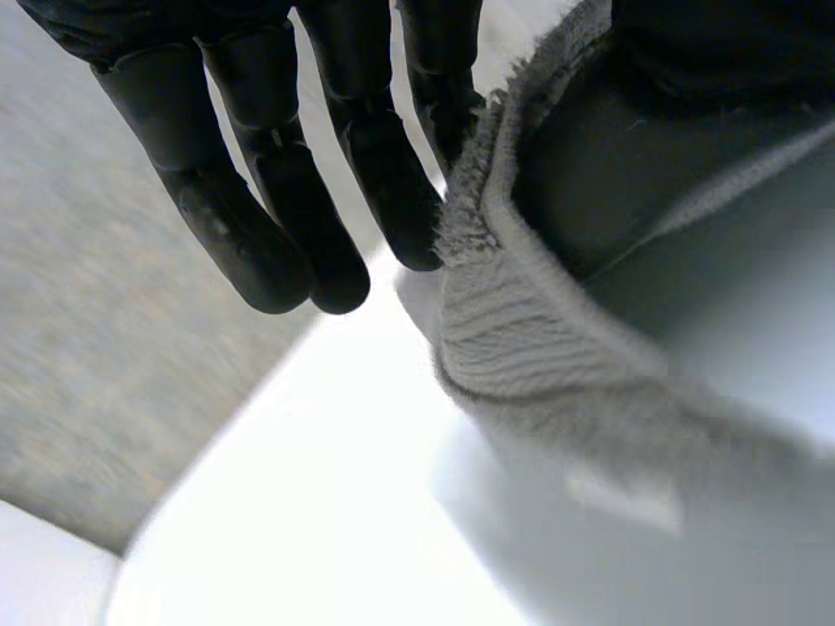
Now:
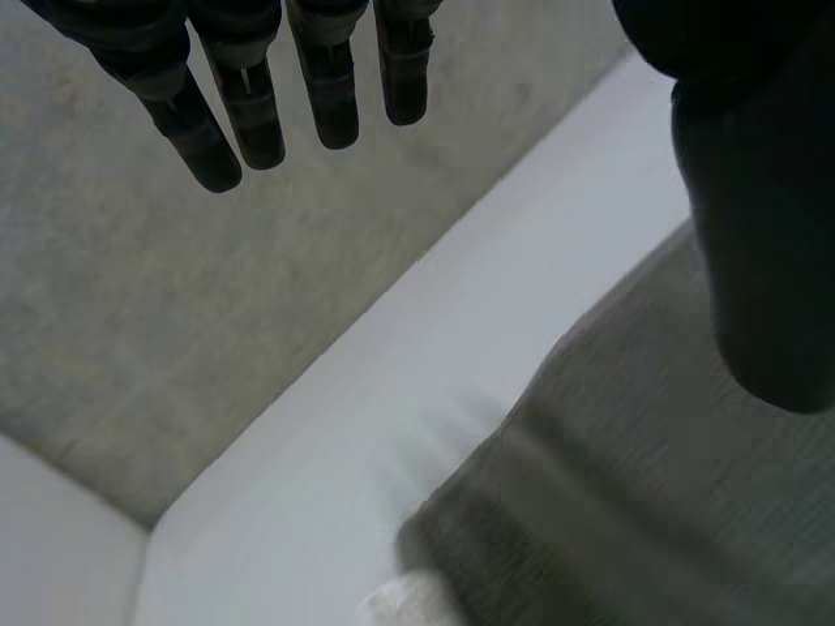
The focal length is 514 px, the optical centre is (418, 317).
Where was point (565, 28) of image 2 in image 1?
out of view
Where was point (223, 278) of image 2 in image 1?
[171, 277]
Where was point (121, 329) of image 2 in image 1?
[63, 343]
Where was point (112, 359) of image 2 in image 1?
[57, 377]
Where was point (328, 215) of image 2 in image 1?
hidden
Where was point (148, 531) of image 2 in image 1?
[120, 555]
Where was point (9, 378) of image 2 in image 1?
out of view
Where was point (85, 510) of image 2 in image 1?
[44, 543]
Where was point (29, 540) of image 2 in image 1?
out of view
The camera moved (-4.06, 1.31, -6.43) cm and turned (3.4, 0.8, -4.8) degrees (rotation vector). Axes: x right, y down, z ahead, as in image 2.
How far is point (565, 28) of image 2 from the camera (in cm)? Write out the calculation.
Match in image 1: out of view, so can't triangulate
Estimated depth ≈ 75.2 cm
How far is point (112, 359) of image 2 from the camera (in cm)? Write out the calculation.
Match in image 1: (57, 377)
Lens distortion: small
With the camera's turn undone = (57, 377) rotated by (-3.4, -0.8, 4.8) degrees = (38, 378)
Disparity in x = 38 - 112 = -74 px
Pixels from centre = 38 - 418 = -380 px
Depth = (focal length × move right - pixels from centre × move ahead) / disparity = (514 × (-4.06) - (-380) × (-6.43)) / (-74) = (-2086.84 - 2443.4) / (-74) = -4530.24 / (-74) = 61.2 cm
